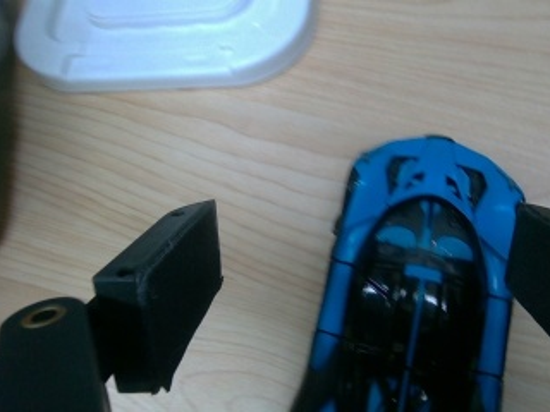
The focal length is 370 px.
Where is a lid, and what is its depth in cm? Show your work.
Position in the image: (160, 43)
Edges: (16, 46), (308, 46)
Size in pixels = 308 - 16 = 292 px
True size ≈ 16.3 cm
Depth = focal length × true size / size in pixels = 370 × 16.3 / 292 = 20.7 cm
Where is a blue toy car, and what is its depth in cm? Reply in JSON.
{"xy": [418, 284], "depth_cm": 12.3}
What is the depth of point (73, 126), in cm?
19.8
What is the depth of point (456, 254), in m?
0.128
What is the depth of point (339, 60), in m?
0.193
